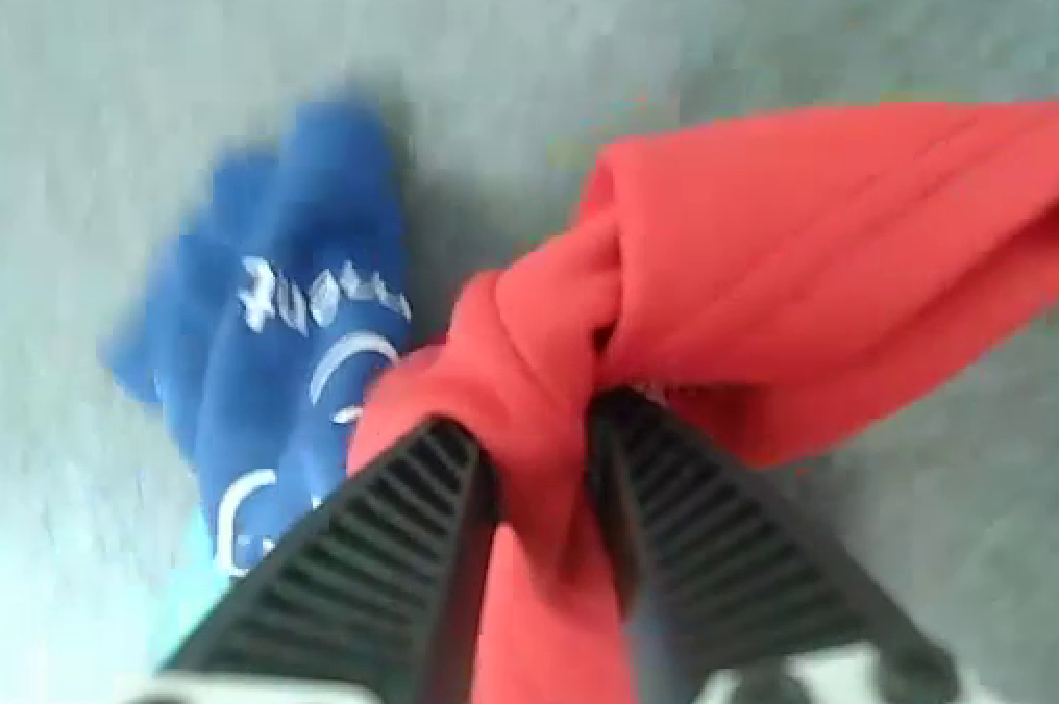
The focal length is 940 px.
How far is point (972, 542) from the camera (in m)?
0.28
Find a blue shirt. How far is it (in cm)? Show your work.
Location: (290, 321)
Edge pixels: (192, 469), (387, 127)
Size in the image = sqrt((387 - 192)^2 + (469 - 127)^2) = 394 px
Physical size ≈ 13.4 cm
Depth = focal length * physical size / size in the image = 940 * 13.4 / 394 = 32.0 cm
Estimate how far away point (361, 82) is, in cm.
34.4
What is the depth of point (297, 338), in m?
0.31
